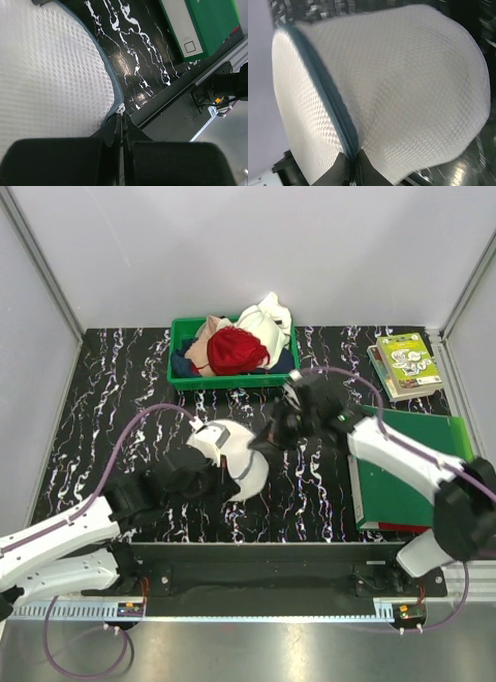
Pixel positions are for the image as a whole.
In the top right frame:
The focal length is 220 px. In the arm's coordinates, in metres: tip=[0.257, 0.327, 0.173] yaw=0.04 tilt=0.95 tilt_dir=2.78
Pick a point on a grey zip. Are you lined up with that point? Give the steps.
Grey zip: at (333, 106)
Spot straight below the gripper: (471, 92)
Error right in the picture ≈ -0.001 m
Error up in the picture ≈ 0.038 m (measured in the arm's xy plane; from this camera angle, the point appears below the landing spot)
Picture right, in the arm's axes = (cos(yaw), sin(yaw)) = (cos(0.04), sin(0.04)) = (0.999, 0.040)
Picture up, in the arm's axes = (-sin(yaw), cos(yaw)) = (-0.040, 0.999)
Move = error right × picture right + error up × picture up = -0.001 × (0.999, 0.040) + 0.038 × (-0.040, 0.999) = (-0.003, 0.038) m
Goal = tip + move = (0.257, 0.327) + (-0.003, 0.038) = (0.254, 0.365) m
Length of the move = √((-0.003)² + 0.038²) = 0.038 m
Lined up (within 0.02 m)? 0.038 ≥ 0.02, so no
